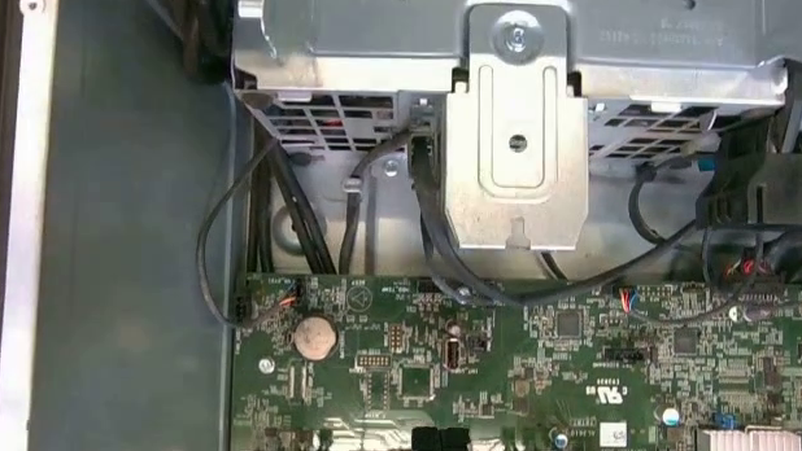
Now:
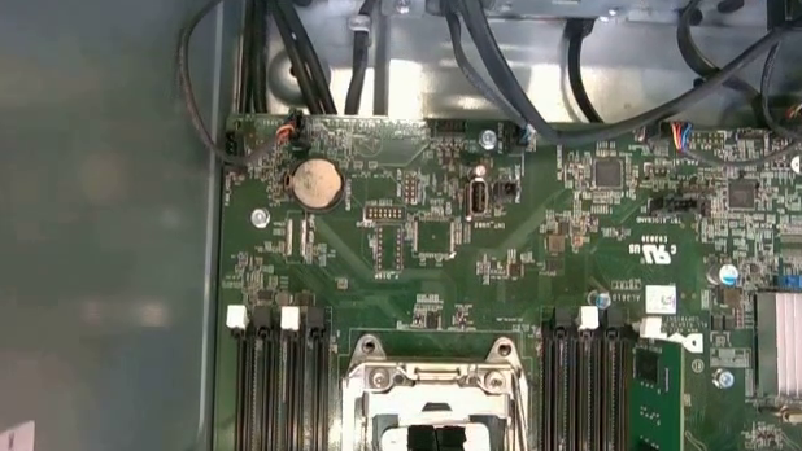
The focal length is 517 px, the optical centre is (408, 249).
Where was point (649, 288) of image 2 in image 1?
[603, 425]
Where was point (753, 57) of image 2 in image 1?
[691, 233]
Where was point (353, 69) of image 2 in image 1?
[346, 225]
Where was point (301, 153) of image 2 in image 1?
[301, 308]
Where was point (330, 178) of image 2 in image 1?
[326, 334]
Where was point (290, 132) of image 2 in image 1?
[291, 303]
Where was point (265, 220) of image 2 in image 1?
[270, 368]
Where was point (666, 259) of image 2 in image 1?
[618, 399]
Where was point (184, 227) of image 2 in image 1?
[203, 391]
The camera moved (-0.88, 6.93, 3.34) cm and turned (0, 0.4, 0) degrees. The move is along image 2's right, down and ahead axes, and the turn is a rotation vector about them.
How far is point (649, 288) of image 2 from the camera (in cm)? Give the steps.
Match in image 1: (603, 425)
Lens distortion: small
Corrected for the turn = (603, 425) rotated by (0, -0.4, 0) degrees = (599, 425)
Parallax in y = 425 - 288 = 137 px
Pixels from centre = 425 - 249 = 176 px
Depth = (focal length × move down - pixels from centre × move ahead) / parallax = (517 × 6.93 - 176 × 3.34) / 137 = (3582.81 - 587.84) / 137 = 2994.97 / 137 = 21.9 cm
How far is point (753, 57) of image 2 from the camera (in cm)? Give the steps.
Match in image 1: (691, 233)
Lens distortion: small
Corrected for the turn = (691, 233) rotated by (0, -0.4, 0) degrees = (686, 233)
Parallax in y = 233 - 57 = 176 px
Pixels from centre = 233 - 249 = -16 px
Depth = (focal length × move down - pixels from centre × move ahead) / parallax = (517 × 6.93 - (-16) × 3.34) / 176 = (3582.81 - (-53.44)) / 176 = 3636.25 / 176 = 20.7 cm
